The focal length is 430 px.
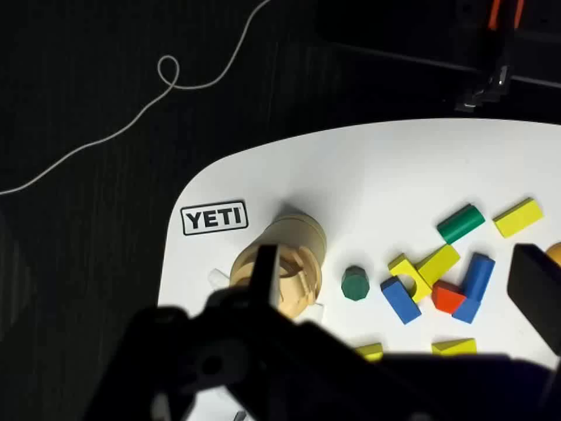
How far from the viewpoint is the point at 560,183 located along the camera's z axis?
565mm

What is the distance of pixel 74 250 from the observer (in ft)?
5.348

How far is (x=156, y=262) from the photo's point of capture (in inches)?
62.34

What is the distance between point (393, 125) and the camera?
0.599 m

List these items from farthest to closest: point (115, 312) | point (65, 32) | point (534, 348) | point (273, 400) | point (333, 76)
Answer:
point (115, 312) → point (65, 32) → point (333, 76) → point (534, 348) → point (273, 400)

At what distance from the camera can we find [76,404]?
173.1cm

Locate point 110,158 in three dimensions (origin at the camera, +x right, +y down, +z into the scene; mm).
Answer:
(-593, -182, 1554)

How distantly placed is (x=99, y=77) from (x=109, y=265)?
662 millimetres

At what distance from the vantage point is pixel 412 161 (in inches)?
23.55

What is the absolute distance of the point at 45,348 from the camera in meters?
1.715

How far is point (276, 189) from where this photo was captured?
0.639m

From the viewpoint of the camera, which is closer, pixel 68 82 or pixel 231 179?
pixel 231 179

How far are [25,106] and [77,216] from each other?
16.54 inches

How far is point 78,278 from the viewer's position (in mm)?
1645

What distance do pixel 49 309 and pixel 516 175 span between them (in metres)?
1.684

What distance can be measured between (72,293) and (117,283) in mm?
185

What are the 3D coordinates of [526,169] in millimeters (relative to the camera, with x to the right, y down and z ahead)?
(340, -57, 571)

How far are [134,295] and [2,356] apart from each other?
2.038 feet

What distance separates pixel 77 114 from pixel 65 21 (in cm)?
30.7

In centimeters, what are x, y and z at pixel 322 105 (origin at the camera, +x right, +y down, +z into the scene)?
(13.8, -34.4, 140.0)

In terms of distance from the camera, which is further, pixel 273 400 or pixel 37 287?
pixel 37 287

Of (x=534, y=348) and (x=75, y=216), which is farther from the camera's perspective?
(x=75, y=216)

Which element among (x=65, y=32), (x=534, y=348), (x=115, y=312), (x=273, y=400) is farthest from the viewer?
(x=115, y=312)
